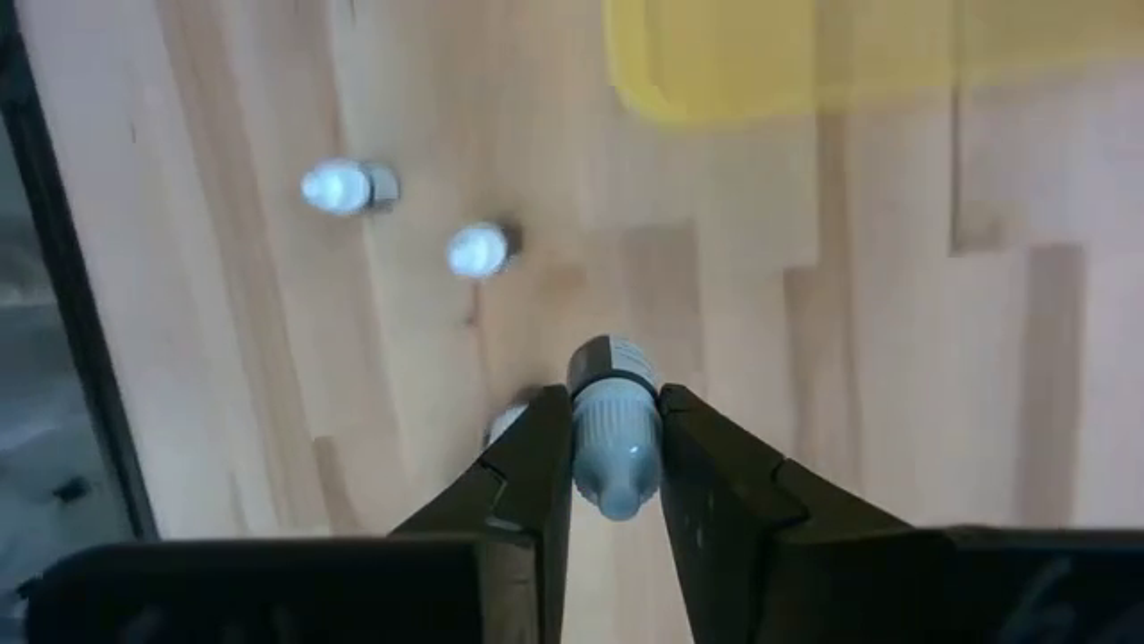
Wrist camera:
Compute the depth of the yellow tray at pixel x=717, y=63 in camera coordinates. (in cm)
20.5 centimetres
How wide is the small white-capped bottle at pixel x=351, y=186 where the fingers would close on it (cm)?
1.9 centimetres
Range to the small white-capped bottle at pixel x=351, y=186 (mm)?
200 millimetres
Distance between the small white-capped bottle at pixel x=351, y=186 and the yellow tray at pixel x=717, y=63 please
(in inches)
5.3 inches
